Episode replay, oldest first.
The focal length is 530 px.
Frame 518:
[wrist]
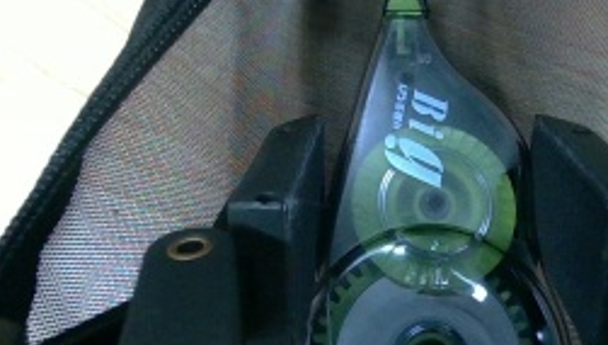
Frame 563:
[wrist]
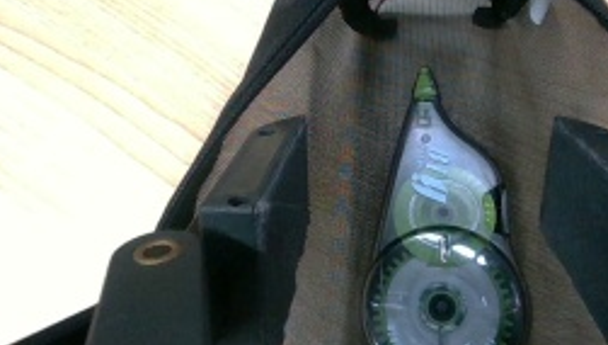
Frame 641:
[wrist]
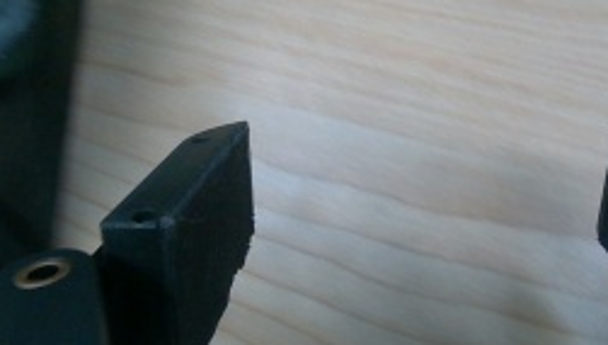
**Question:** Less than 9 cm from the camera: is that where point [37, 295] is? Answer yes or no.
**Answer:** yes

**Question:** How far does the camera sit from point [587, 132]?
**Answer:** 13.4 cm

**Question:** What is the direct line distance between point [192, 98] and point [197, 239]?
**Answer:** 9.2 cm

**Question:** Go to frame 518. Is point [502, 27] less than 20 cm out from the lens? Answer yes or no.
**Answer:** yes

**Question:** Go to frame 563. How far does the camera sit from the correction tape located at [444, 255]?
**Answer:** 12.4 cm

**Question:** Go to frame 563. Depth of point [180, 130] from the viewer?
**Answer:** 20.1 cm

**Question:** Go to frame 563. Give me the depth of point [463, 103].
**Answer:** 18.0 cm

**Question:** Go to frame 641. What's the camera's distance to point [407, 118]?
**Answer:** 14.6 cm

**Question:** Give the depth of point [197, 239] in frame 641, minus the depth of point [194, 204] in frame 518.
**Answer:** -6.9 cm

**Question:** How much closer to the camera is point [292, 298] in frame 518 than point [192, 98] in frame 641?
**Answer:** 8.4 cm

